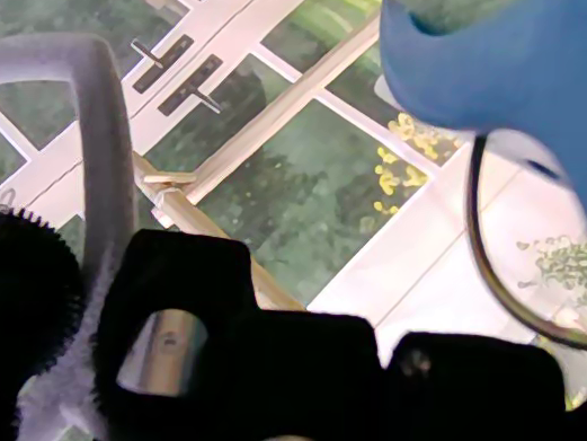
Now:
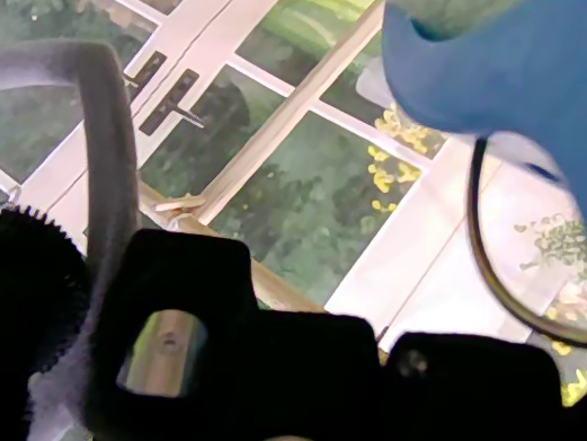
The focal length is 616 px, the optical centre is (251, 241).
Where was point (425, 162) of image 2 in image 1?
[433, 169]
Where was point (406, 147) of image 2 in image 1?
[416, 151]
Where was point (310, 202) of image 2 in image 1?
[313, 196]
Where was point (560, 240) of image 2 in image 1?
[562, 263]
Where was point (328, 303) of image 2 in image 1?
[319, 298]
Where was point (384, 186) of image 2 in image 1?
[389, 188]
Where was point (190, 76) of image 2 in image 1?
[214, 61]
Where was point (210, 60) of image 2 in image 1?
[235, 47]
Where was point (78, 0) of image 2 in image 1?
out of view
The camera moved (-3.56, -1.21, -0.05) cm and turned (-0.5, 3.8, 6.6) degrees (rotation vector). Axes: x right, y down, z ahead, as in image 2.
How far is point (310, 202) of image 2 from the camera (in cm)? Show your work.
Same point in image 1: (313, 196)
Lens distortion: small
Corrected for the turn = (313, 196) rotated by (0.5, -3.8, -6.6) degrees = (266, 186)
Disparity in x = 266 - 310 = -44 px
Pixels from centre = 266 - 251 = 15 px
Depth = (focal length * move right - pixels from centre * move ahead) / disparity = (616 * (-3.56) - 15 * (-0.05)) / (-44) = (-2192.96 - (-0.75)) / (-44) = -2192.21 / (-44) = 49.8 cm
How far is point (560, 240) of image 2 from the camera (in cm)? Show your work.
Same point in image 1: (562, 263)
Lens distortion: small
Corrected for the turn = (562, 263) rotated by (0.5, -3.8, -6.6) degrees = (513, 225)
Disparity in x = 513 - 560 = -47 px
Pixels from centre = 513 - 251 = 262 px
Depth = (focal length * move right - pixels from centre * move ahead) / disparity = (616 * (-3.56) - 262 * (-0.05)) / (-47) = (-2192.96 - (-13.1)) / (-47) = -2179.86 / (-47) = 46.4 cm
